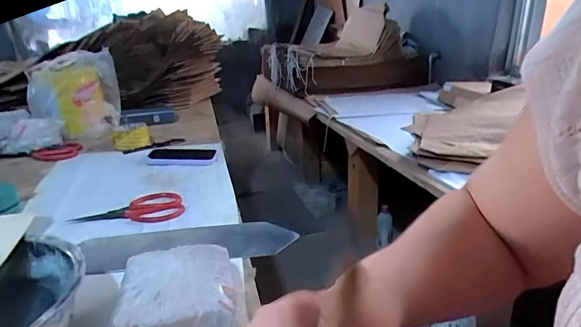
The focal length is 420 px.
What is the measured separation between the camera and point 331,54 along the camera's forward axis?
2051 millimetres

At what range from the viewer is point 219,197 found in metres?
0.78

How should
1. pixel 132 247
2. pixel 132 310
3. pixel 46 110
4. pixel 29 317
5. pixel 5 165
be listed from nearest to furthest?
pixel 132 310 → pixel 29 317 → pixel 132 247 → pixel 5 165 → pixel 46 110

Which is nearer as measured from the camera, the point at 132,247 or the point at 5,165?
the point at 132,247

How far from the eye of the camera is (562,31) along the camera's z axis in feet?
0.76

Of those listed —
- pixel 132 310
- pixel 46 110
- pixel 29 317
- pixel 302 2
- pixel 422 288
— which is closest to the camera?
pixel 422 288

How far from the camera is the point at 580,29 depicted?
0.722 ft

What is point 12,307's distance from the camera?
18.59 inches

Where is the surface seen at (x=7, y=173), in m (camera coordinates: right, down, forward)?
(-0.677, 0.023, 1.010)

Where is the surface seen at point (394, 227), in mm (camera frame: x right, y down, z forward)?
(456, 283, 1850)

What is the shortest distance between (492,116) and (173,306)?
126.6cm

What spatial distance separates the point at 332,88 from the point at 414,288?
1959mm

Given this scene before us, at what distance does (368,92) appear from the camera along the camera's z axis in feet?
6.96

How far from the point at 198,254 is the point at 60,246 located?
0.16m

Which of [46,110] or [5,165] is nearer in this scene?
[5,165]

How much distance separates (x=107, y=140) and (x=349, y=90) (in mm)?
1309

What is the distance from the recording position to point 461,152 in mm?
1163

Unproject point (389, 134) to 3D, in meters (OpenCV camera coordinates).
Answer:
(0.404, -0.117, 1.720)

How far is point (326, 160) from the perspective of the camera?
93.01 inches

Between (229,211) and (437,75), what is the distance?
1.69m

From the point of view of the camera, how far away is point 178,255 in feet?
1.61

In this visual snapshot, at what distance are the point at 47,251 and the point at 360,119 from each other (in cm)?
140.2

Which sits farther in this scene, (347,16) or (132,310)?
(347,16)
